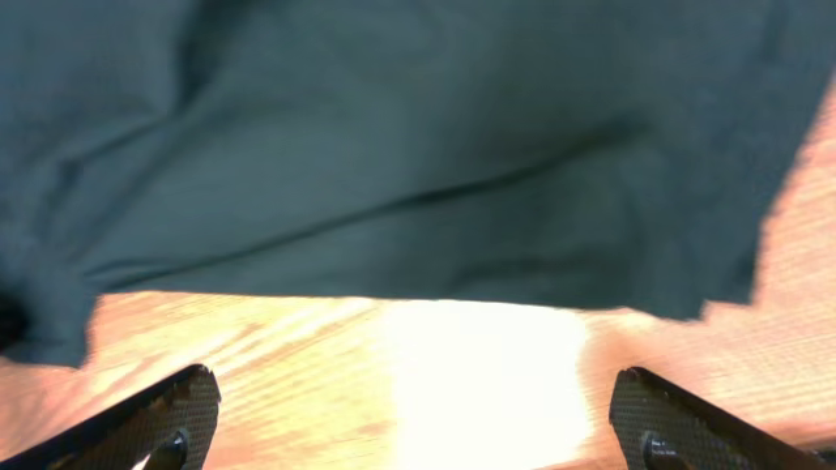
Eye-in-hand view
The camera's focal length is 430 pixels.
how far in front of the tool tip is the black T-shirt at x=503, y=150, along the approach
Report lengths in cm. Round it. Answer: 17 cm.
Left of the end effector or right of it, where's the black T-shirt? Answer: Right.
